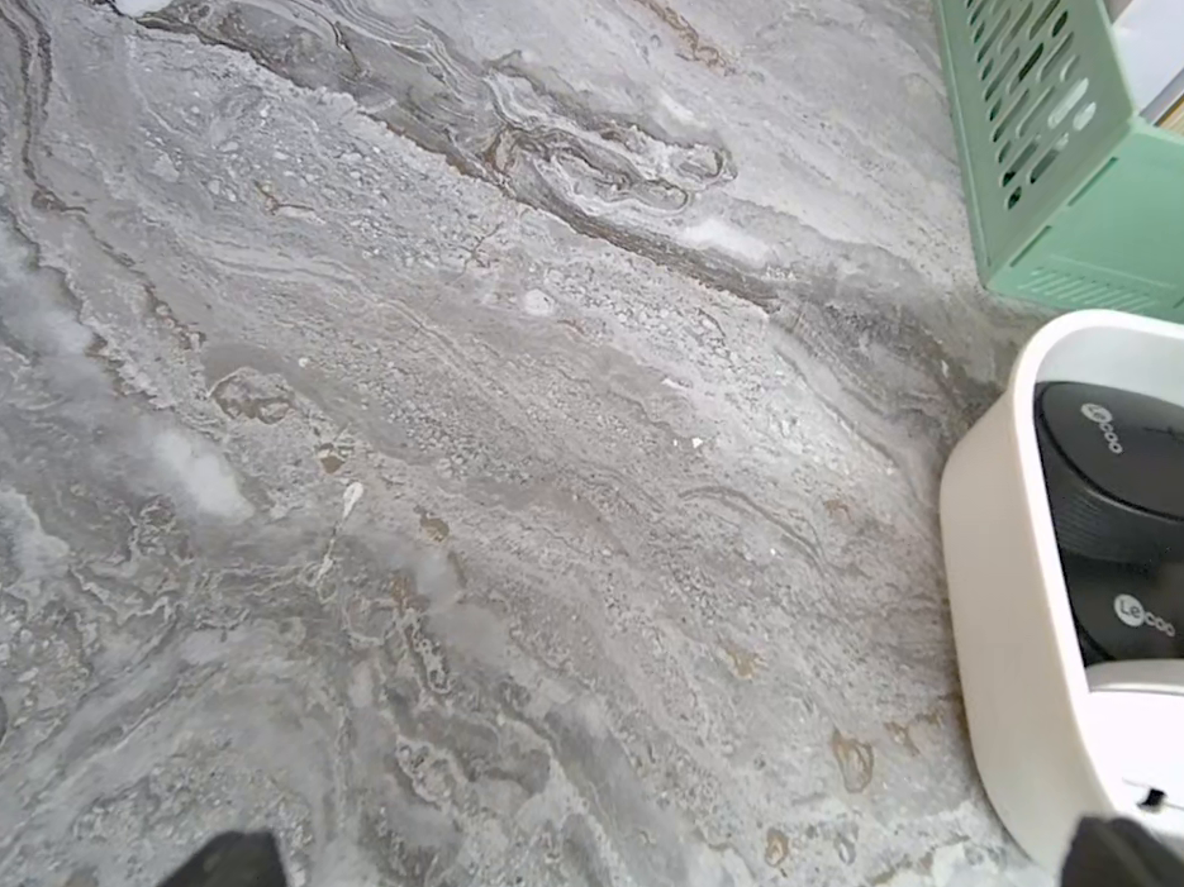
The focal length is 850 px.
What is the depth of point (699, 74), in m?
0.36
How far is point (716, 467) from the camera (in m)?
0.28
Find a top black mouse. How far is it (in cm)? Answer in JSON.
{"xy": [1164, 494], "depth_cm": 25.1}
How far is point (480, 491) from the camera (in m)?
0.25
